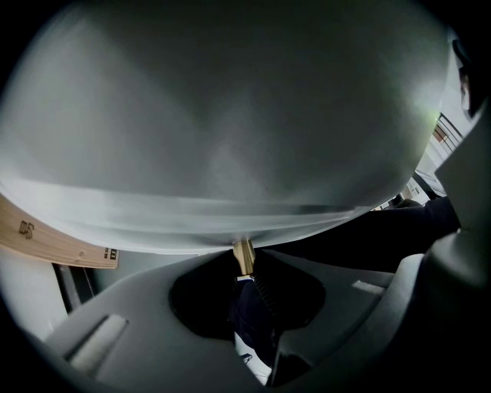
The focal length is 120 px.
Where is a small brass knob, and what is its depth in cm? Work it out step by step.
Pixel: (244, 253)
Endpoints: (237, 260), (255, 254)
Span in pixels = sqrt((255 - 237)^2 + (260 - 254)^2) = 19 px
True span: about 1.6 cm
Depth = focal length * true span / span in pixels = 120 * 1.6 / 19 = 10.1 cm
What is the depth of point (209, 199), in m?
0.061
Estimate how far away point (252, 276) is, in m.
0.089
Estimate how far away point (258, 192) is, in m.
0.065
